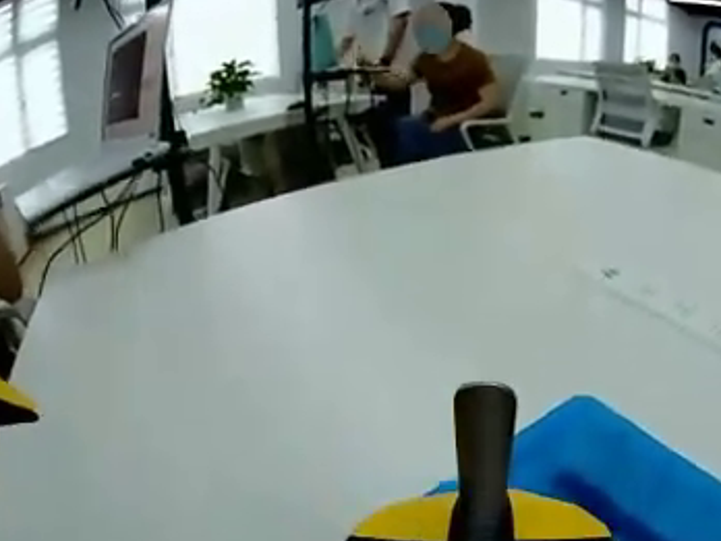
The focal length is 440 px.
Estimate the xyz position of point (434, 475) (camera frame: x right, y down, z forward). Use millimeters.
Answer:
(35, 112, 219)

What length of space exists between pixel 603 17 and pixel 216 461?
6.305 meters

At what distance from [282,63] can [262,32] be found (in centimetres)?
41.8

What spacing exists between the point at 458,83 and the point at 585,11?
13.481ft

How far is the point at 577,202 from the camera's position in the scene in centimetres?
54.4

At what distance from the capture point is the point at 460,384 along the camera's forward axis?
28.1cm

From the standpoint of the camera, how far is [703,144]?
5.883 ft

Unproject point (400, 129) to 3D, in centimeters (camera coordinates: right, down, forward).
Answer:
(17.3, -67.6, 203.2)

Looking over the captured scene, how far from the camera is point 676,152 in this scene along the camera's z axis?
6.506 feet

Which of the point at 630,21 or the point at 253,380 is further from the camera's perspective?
the point at 630,21

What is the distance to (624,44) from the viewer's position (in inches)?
182.96

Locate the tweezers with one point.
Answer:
(483, 463)

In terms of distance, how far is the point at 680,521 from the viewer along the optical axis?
0.132 m

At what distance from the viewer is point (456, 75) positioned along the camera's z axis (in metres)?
1.933

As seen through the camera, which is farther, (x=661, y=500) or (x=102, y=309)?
(x=102, y=309)

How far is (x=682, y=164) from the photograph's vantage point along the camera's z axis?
684mm

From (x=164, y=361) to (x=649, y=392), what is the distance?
37.7 cm

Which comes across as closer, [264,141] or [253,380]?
[253,380]
